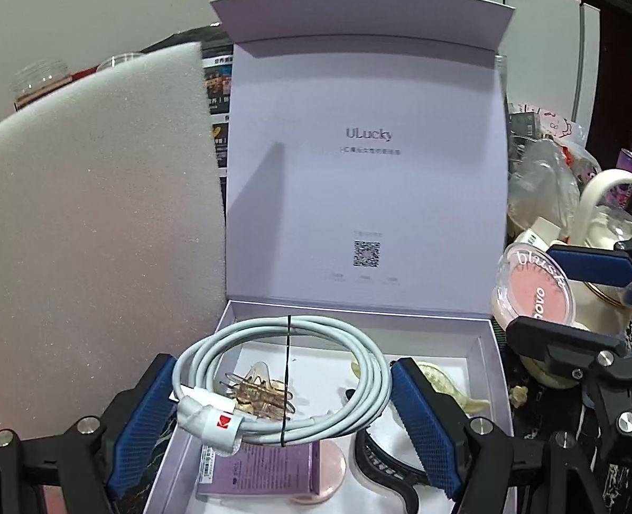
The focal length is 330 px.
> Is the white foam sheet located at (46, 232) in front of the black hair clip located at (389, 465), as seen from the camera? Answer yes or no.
Yes.
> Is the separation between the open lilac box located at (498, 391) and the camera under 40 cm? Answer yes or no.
Yes.
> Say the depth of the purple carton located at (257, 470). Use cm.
Roughly 17.2 cm.
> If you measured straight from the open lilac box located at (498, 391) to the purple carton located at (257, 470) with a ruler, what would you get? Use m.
Roughly 0.178 m.
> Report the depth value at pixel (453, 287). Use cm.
Roughly 23.8 cm.
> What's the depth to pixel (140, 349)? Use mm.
Roughly 190 mm.
